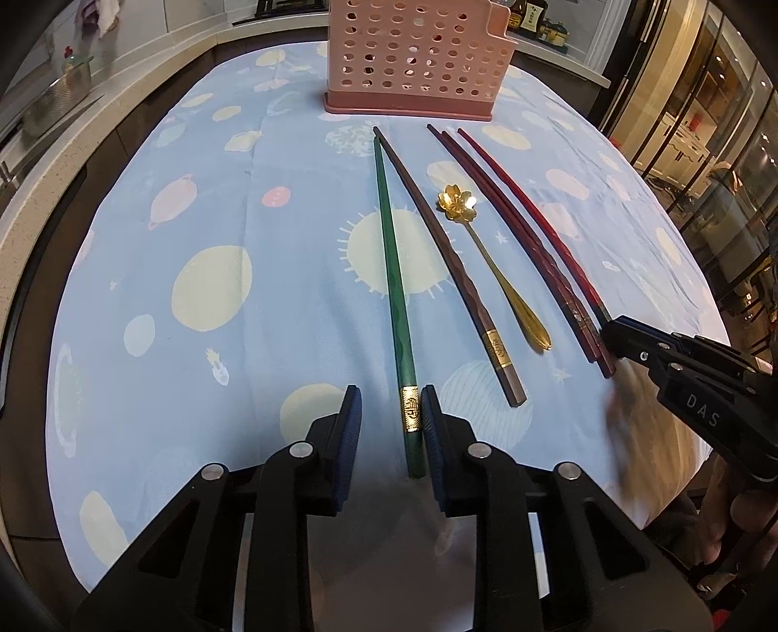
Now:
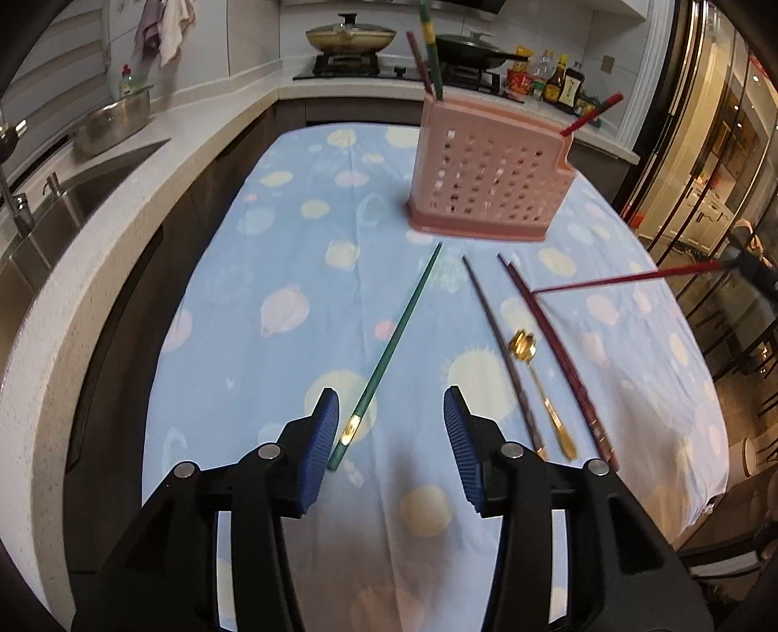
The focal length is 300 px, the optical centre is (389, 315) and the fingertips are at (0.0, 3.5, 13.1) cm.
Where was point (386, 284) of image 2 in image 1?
[284, 156]
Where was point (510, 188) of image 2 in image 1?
[433, 55]
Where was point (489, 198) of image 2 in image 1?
[410, 68]
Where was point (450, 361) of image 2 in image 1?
[353, 222]
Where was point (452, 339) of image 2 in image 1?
[359, 199]
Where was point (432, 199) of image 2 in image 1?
[344, 75]
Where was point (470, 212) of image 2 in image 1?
[390, 86]
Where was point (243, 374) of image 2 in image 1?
[125, 271]
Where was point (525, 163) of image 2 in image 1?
[447, 26]
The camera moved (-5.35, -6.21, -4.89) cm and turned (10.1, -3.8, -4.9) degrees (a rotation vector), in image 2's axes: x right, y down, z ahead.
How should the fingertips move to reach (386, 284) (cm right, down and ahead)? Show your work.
Same point in image 1: (284, 156)
Lens distortion: too large to triangulate
Depth ≈ 26.8 cm
Right of the camera = (x - centre x) * depth / focal length = (386 - 389) * 26.8 / 300 = -0.3 cm
Down from the camera = (y - centre y) * depth / focal length = (284 - 315) * 26.8 / 300 = -2.8 cm
Offset = (right, down, depth) - fingertips = (-0.3, -2.8, 26.8) - (0.0, 3.5, 13.1) = (-0.3, -6.3, 13.7) cm
Would the fingertips close on that exact spot? no
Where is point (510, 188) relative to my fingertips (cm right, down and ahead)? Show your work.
Same point in image 1: (433, 55)
Lens distortion: too large to triangulate
Depth ≈ 27.6 cm
Right of the camera ≈ 12.6 cm
Down from the camera ≈ -13.3 cm
Offset = (right, down, depth) - fingertips = (12.6, -13.3, 27.6) - (0.0, 3.5, 13.1) = (12.6, -16.8, 14.5) cm
Would the fingertips close on that exact spot? no
